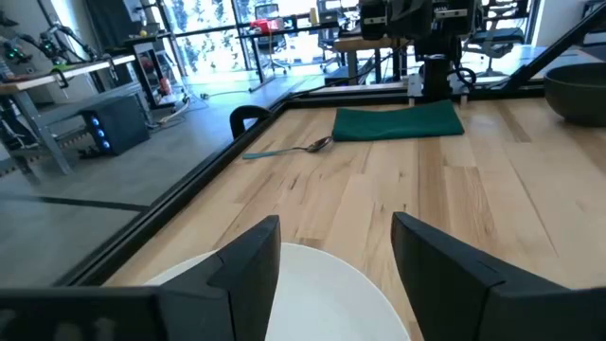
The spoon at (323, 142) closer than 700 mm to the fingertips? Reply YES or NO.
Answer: YES
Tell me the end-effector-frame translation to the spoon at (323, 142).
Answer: right: 19 mm, down: 80 mm, forward: 441 mm
